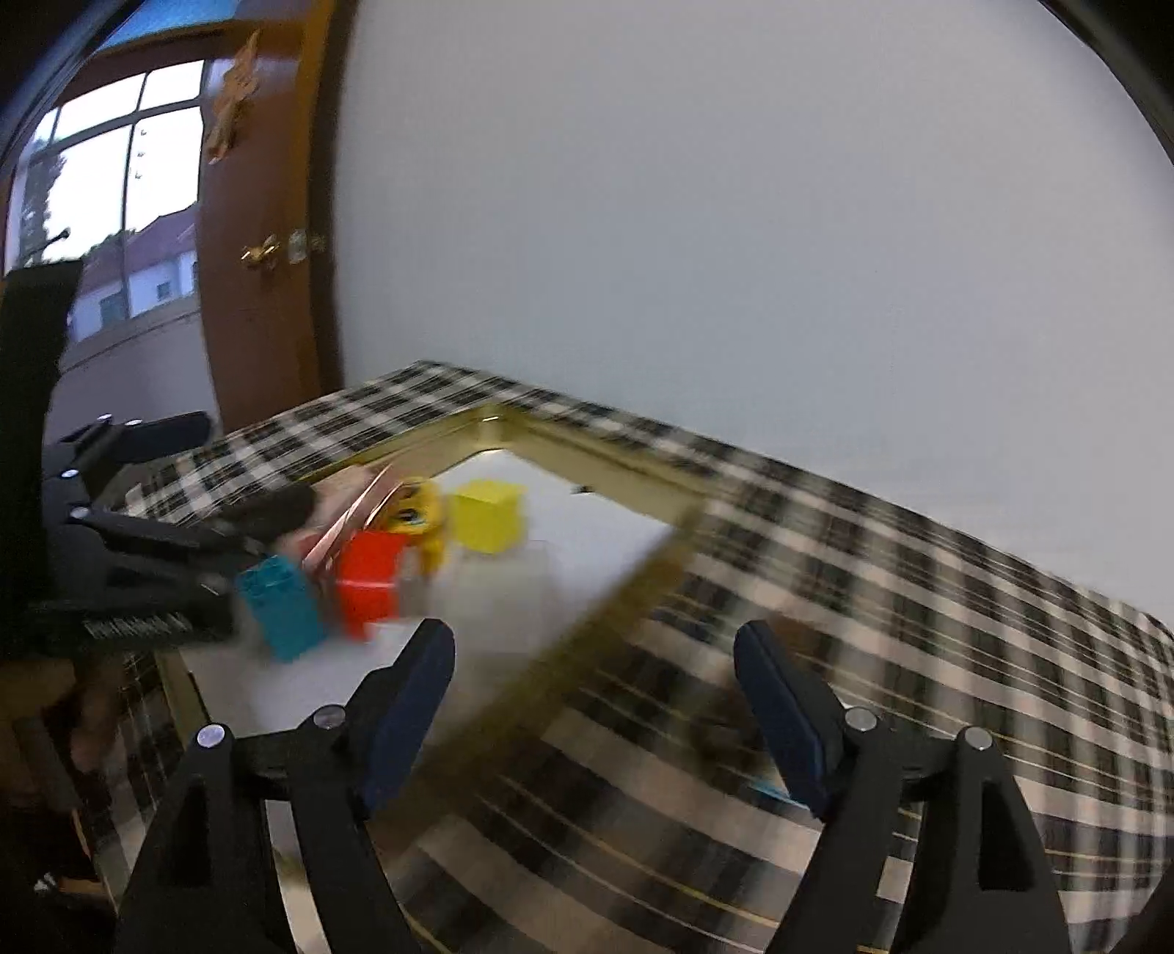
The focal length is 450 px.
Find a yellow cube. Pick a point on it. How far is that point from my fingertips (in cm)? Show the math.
Where the fingertips would meet: at (596, 629), depth ~ 12.9 cm
Yellow cube: at (486, 518), depth ~ 22.3 cm
Ahead = object depth - fingertip depth = 22.3 - 12.9 = 9.4 cm
Right of the fingertips ~ -5.4 cm
Down from the fingertips ~ -3.0 cm
Distance = sqrt(ahead**2 + right**2 + down**2) = sqrt(9.4**2 + (-5.4)**2 + (-3.0)**2) = 11.2 cm
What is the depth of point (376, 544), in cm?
18.8
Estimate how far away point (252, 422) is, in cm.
85.8
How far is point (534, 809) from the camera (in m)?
0.139
